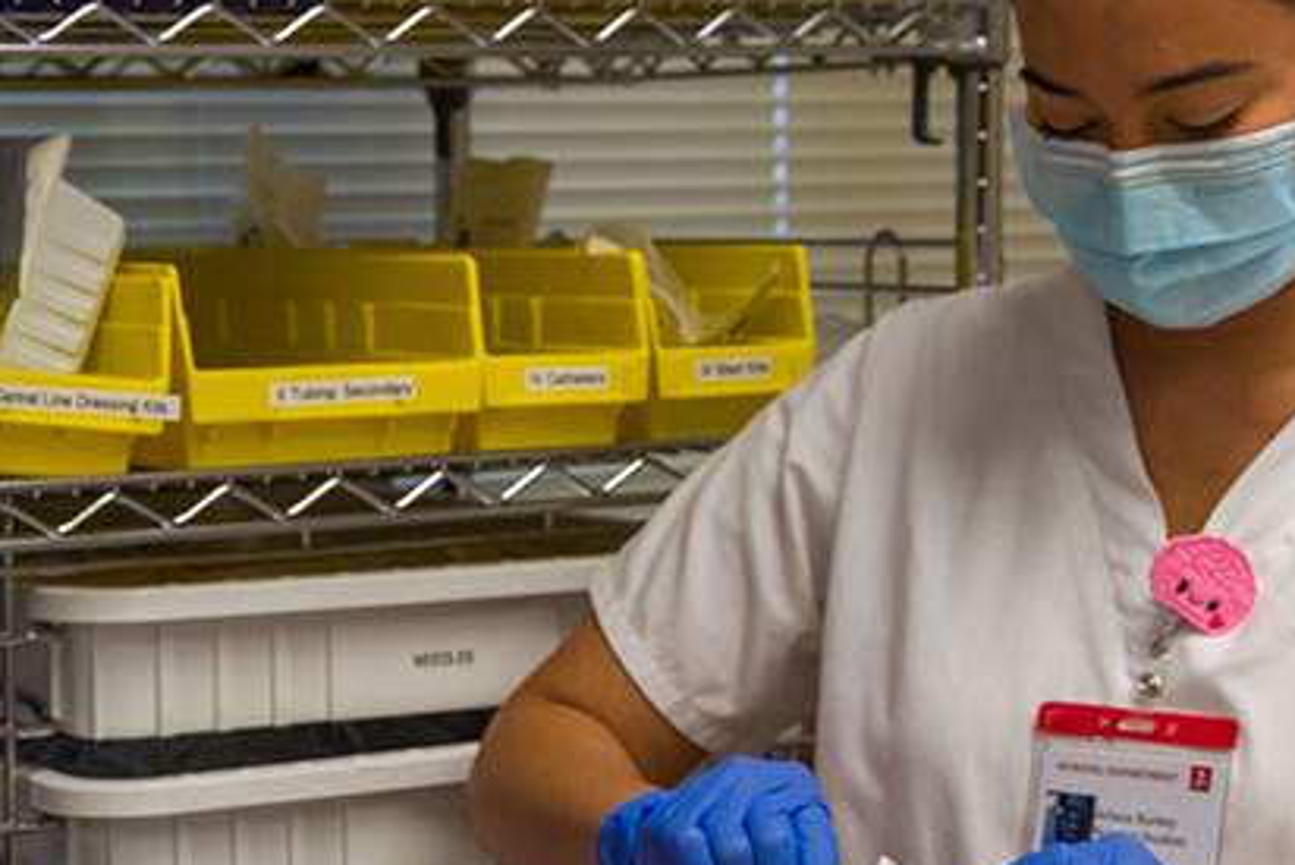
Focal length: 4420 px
> Quick check: width of the yellow plastic bin at [319, 353] (meters)?
0.15 m.
